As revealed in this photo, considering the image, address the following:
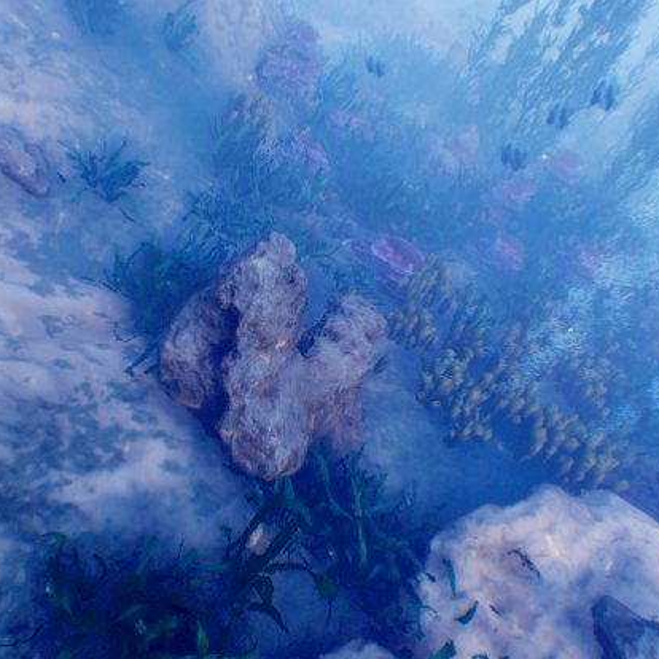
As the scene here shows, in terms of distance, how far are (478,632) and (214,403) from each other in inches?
149

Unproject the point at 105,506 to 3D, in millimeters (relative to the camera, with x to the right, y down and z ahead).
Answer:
(-2120, 1680, 4514)

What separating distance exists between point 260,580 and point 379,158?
12092mm

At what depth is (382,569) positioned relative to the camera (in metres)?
5.66

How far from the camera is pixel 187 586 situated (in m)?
4.45

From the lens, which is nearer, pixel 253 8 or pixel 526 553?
pixel 526 553

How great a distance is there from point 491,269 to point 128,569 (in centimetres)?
1062

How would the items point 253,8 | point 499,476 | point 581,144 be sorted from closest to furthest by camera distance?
point 499,476 < point 253,8 < point 581,144

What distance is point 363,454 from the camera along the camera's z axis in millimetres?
7155

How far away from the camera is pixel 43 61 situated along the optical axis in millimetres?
8440

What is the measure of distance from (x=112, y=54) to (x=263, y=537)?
377 inches

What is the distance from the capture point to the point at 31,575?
364cm

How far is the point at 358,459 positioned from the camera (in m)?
7.05

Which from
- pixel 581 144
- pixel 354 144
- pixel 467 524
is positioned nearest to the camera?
pixel 467 524

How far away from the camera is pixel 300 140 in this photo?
38.0ft

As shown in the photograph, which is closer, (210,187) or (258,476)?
(258,476)

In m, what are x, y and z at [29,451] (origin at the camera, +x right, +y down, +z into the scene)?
(-2.83, 1.15, 4.45)

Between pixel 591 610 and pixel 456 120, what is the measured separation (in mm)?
16588

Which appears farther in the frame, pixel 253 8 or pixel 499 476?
pixel 253 8

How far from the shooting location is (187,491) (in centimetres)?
524

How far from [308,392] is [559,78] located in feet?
42.8

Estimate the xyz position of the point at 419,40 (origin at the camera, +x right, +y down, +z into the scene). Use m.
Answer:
(3.95, -13.23, 24.82)

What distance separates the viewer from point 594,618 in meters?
5.85
